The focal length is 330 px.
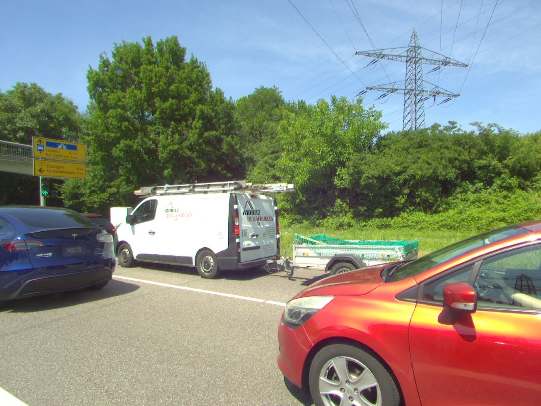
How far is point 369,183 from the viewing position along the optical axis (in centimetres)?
1752

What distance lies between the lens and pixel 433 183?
17.2 metres

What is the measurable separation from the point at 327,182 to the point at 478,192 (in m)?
8.24

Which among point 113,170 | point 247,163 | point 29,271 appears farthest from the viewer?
point 113,170

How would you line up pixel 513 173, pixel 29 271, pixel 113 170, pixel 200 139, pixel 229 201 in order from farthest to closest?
pixel 113 170, pixel 200 139, pixel 513 173, pixel 229 201, pixel 29 271

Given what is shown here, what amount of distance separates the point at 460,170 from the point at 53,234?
18.7m

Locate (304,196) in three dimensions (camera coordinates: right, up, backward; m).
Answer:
(2.21, 0.38, -21.03)

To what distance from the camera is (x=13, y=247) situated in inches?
199

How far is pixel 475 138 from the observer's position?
17.2 m

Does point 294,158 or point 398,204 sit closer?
point 398,204

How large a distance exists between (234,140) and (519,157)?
18737 mm

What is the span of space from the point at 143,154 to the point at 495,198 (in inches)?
865

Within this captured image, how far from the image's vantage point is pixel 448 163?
51.8 ft

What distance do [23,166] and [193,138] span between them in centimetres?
1818

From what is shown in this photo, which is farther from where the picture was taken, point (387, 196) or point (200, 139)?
point (200, 139)

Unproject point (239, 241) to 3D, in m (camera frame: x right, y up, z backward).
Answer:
(-0.67, -0.81, -7.22)

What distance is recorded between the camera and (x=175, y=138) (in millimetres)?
22869

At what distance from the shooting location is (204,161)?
935 inches

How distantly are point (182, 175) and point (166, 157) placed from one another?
182 centimetres

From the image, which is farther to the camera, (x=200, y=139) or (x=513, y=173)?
(x=200, y=139)

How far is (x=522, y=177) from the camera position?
17.1 m

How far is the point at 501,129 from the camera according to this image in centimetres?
1707

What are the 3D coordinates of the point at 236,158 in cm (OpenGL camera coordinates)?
(-267, 339, -2640)
